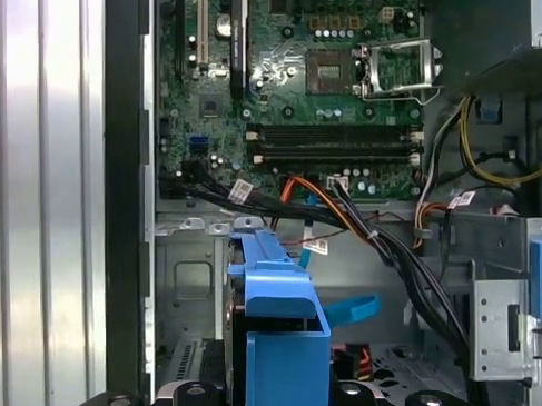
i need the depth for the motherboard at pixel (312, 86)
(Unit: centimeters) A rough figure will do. Its depth is about 41 cm.
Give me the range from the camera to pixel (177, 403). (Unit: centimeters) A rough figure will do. 11 cm or so.
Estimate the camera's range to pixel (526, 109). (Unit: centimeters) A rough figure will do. Its depth is about 44 cm.
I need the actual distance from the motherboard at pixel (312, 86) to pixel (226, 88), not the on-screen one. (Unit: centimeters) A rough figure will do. ~8 cm
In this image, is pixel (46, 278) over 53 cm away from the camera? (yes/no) no
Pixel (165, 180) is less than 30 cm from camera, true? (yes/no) no
